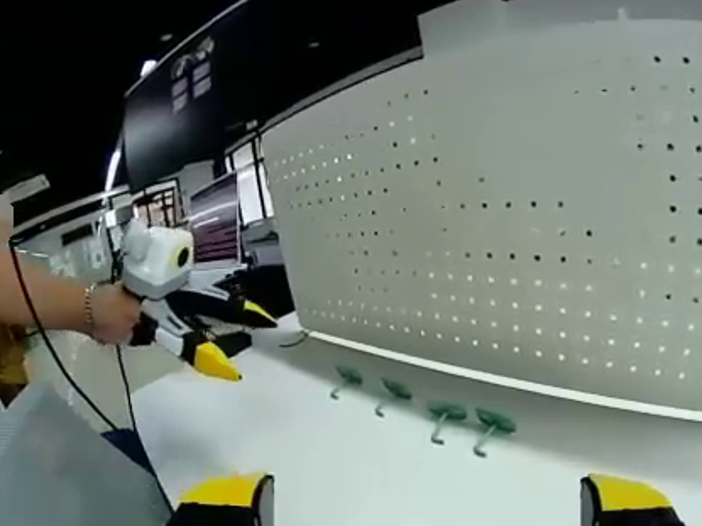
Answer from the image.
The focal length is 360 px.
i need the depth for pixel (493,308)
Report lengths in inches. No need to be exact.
14
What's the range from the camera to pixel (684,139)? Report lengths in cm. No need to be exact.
18
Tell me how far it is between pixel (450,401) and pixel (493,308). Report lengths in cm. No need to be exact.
11
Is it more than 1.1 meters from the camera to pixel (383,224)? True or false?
false
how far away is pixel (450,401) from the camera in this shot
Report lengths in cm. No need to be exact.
36
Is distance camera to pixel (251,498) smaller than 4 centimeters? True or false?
false
